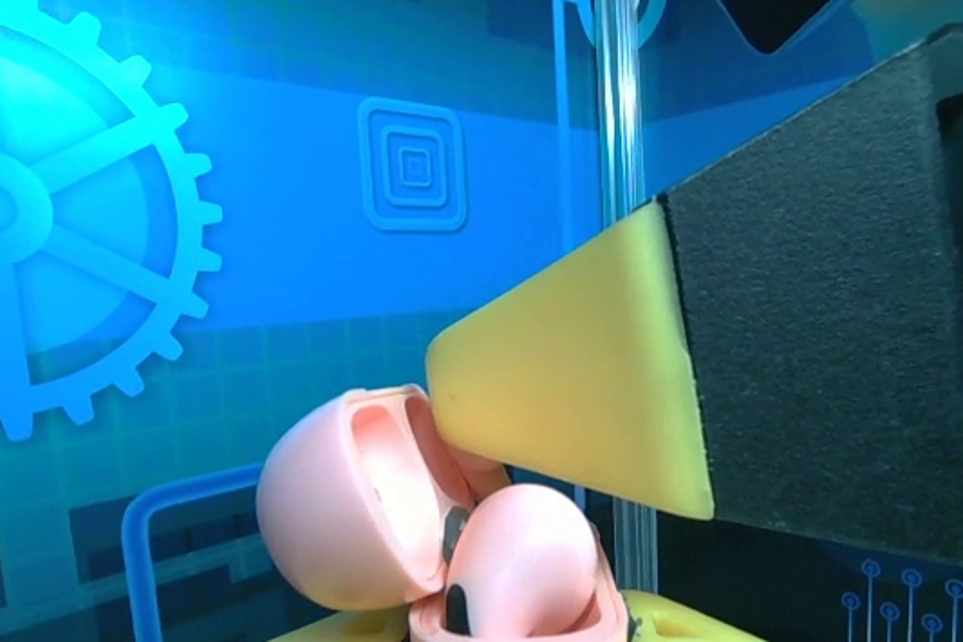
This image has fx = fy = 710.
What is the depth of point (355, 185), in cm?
60.7
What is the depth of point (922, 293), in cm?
7.2
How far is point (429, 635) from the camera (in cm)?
6.2
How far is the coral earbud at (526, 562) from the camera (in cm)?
6.8
